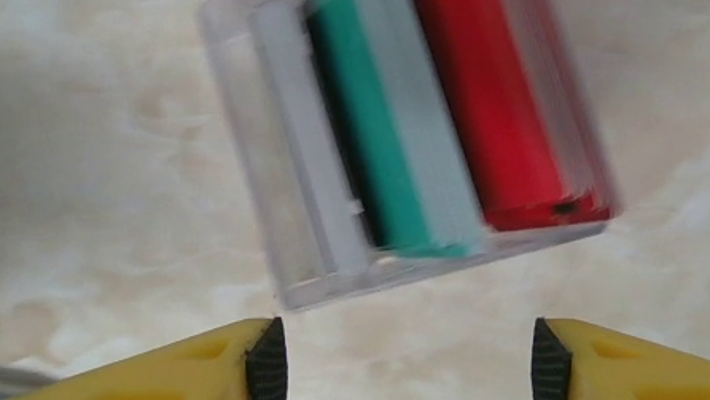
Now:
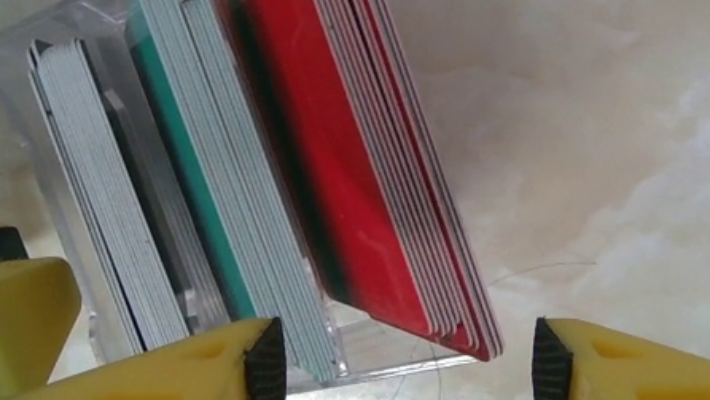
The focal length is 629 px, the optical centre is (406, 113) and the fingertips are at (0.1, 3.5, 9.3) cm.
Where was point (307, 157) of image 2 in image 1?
[467, 85]
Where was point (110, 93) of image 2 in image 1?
[305, 39]
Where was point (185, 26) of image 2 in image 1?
out of view
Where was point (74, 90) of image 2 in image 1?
[281, 32]
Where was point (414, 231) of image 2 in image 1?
[558, 127]
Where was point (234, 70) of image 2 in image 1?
[413, 14]
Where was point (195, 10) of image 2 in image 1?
out of view
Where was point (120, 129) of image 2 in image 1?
[311, 67]
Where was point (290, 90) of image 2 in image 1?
[456, 30]
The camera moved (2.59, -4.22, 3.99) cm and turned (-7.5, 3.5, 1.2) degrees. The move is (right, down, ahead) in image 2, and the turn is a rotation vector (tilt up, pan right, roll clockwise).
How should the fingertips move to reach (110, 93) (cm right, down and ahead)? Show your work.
Same point in image 1: (305, 39)
Lens distortion: small
With the camera's turn undone = (305, 39) rotated by (7.5, -3.5, -1.2) degrees = (260, -45)
Disparity in x = 260 - 110 = 150 px
Pixels from centre = 260 - 406 = -146 px
Depth = (focal length * move right - pixels from centre * move ahead) / disparity = (629 * 2.59 - (-146) * 3.99) / 150 = (1629.11 - (-582.54)) / 150 = 2211.65 / 150 = 14.7 cm
Right of the camera = (x - centre x) * depth / focal length = (110 - 406) * 14.7 / 629 = -6.9 cm
Down from the camera = (y - centre y) * depth / focal length = (93 - 113) * 14.7 / 629 = -0.5 cm
From the fingertips = (right, down, depth) - fingertips = (-6.9, -0.5, 14.7) - (0.1, 3.5, 9.3) = (-7.0, -4.0, 5.4) cm
Would closing now pinch that exact spot? no
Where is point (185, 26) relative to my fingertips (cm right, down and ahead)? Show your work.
Same point in image 1: out of view, so can't triangulate
Depth by eye: about 12.8 cm
Right of the camera = (x - centre x) * depth / focal length = (185 - 406) * 12.8 / 629 = -4.5 cm
Down from the camera = (y - centre y) * depth / focal length = (26 - 113) * 12.8 / 629 = -1.8 cm
From the fingertips = (right, down, depth) - fingertips = (-4.5, -1.8, 12.8) - (0.1, 3.5, 9.3) = (-4.6, -5.3, 3.5) cm
Would closing now pinch that exact spot? no
